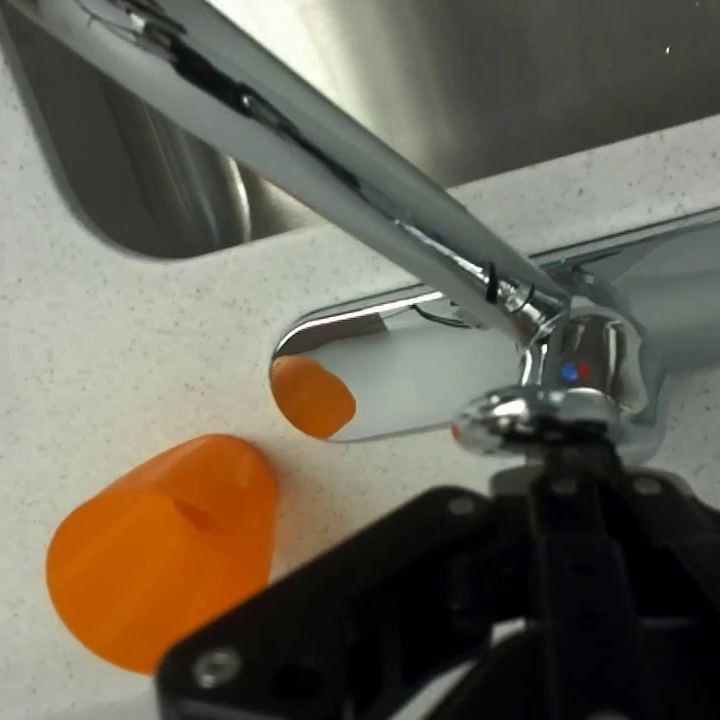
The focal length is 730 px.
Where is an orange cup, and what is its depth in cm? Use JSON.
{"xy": [160, 553], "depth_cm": 31.0}
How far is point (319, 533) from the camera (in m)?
0.337
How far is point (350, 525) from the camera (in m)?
0.335
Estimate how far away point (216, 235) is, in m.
0.303
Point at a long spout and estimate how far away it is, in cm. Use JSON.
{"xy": [164, 46], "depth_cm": 15.5}
